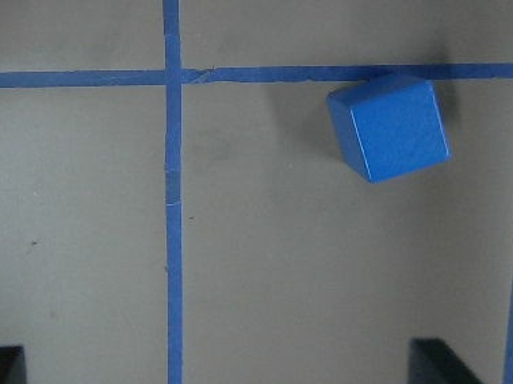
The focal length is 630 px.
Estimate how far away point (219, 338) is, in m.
0.432
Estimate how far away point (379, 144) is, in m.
0.358
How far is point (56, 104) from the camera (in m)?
0.402
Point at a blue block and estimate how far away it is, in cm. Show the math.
Pixel: (387, 123)
Edges: (338, 142), (439, 111)
Size in pixels = √((439 − 338)² + (142 − 111)²) = 106 px
Actual size ≈ 6.3 cm
Distance = focal length × actual size ÷ size in pixels = 630 × 6.3 ÷ 106 = 37.4 cm
